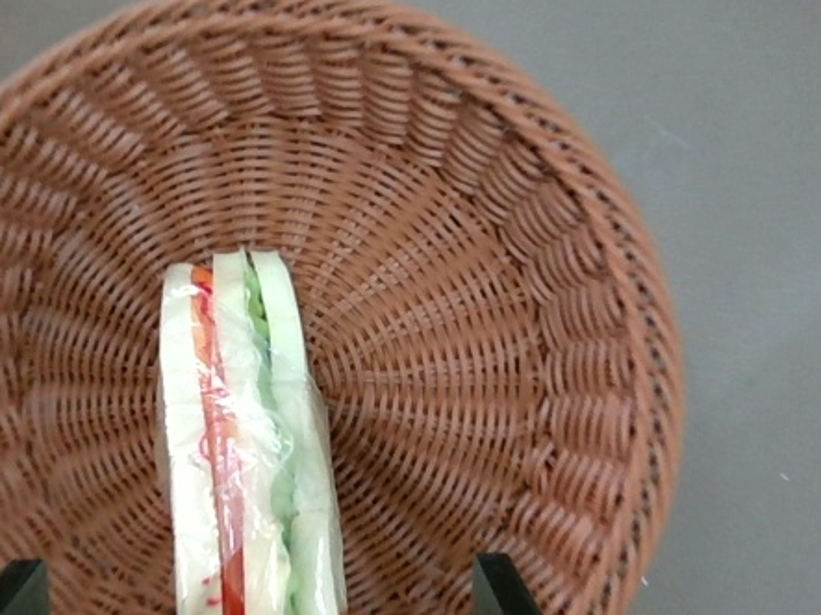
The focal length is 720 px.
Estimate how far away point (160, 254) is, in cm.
29.6
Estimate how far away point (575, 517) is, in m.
0.264
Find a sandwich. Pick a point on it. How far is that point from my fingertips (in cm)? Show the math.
Where the fingertips would meet: pixel (256, 533), depth ≈ 16.3 cm
Sandwich: pixel (256, 523), depth ≈ 21.0 cm
Ahead = object depth − fingertip depth = 21.0 − 16.3 = 4.7 cm
Right of the fingertips ≈ -0.3 cm
Down from the fingertips ≈ 1.2 cm
Distance = √(ahead² + right² + down²) = √(4.7² + (-0.3)² + 1.2²) = 4.9 cm
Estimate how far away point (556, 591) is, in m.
0.260
